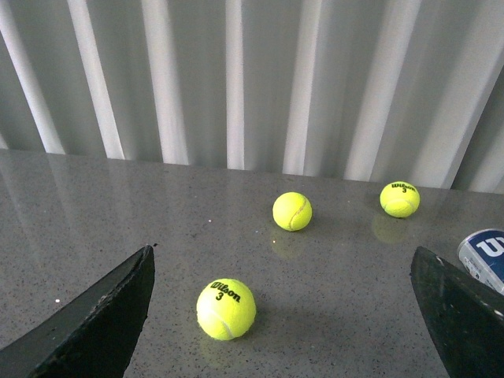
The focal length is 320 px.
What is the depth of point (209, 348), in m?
0.356
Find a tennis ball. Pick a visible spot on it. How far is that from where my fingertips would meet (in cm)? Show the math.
Where the fingertips would meet: pixel (279, 260), depth ≈ 10.2 cm
Tennis ball: pixel (226, 309), depth ≈ 33.9 cm
Ahead = object depth − fingertip depth = 33.9 − 10.2 = 23.7 cm
Right of the fingertips ≈ -3.6 cm
Down from the fingertips ≈ 10.4 cm
Distance = √(ahead² + right² + down²) = √(23.7² + (-3.6)² + 10.4²) = 26.1 cm
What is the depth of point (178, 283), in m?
0.437
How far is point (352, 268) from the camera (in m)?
0.479
